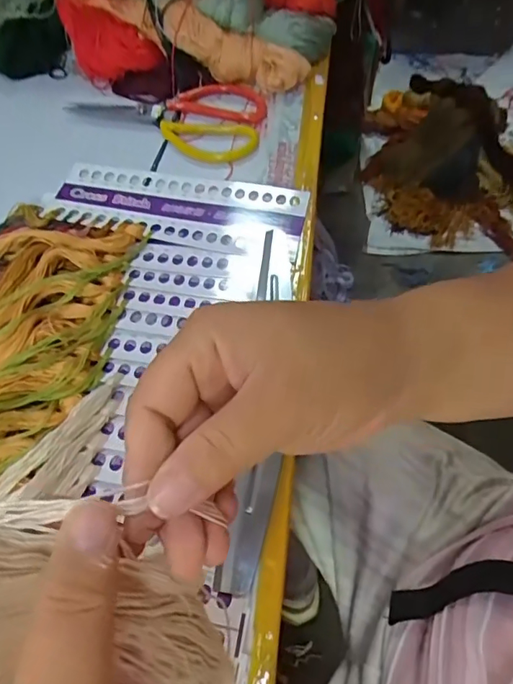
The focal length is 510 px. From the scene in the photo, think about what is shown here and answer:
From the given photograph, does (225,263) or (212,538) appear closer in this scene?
(212,538)

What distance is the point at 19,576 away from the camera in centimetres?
15.1

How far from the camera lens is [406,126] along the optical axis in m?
1.327

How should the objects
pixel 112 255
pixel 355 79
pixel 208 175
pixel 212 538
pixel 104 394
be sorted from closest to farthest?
1. pixel 212 538
2. pixel 104 394
3. pixel 112 255
4. pixel 208 175
5. pixel 355 79

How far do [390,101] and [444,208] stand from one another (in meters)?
0.355

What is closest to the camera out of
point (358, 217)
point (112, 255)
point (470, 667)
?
point (470, 667)

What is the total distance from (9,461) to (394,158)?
1.196 m

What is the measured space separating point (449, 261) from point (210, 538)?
113.1 centimetres

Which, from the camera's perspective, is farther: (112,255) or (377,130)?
(377,130)

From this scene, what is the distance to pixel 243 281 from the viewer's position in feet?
1.459

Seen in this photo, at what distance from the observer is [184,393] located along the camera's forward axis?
18.4 centimetres

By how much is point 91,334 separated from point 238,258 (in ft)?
0.470

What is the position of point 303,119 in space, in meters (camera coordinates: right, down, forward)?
(0.050, -0.234, 0.531)

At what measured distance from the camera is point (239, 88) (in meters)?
0.547

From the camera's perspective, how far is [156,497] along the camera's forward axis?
0.166 meters

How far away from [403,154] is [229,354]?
1247mm

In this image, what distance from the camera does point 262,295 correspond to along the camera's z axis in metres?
0.443

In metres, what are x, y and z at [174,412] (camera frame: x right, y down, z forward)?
(-0.030, 0.026, 0.184)

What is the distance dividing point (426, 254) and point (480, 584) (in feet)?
3.234

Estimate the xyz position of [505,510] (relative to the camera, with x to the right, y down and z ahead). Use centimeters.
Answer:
(21.4, 14.5, 43.6)

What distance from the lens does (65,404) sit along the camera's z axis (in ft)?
1.246

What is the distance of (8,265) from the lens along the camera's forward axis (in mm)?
439

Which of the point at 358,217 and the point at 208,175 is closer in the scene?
the point at 208,175
